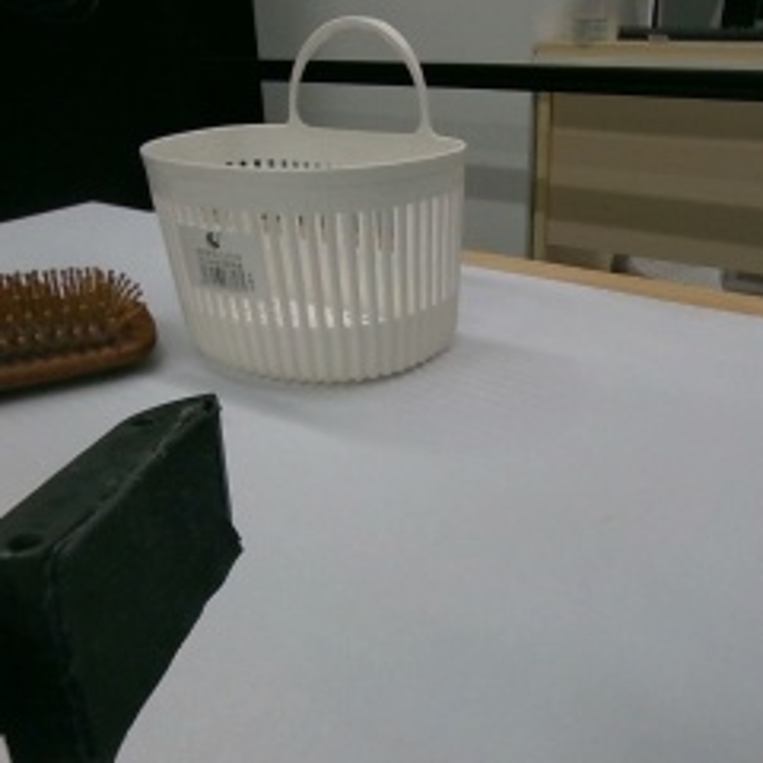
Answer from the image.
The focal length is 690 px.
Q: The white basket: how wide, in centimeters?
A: approx. 14.0 centimeters
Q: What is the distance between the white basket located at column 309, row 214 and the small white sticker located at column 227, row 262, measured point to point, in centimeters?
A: approx. 4.6 centimeters
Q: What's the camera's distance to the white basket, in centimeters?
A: approx. 28.5 centimeters
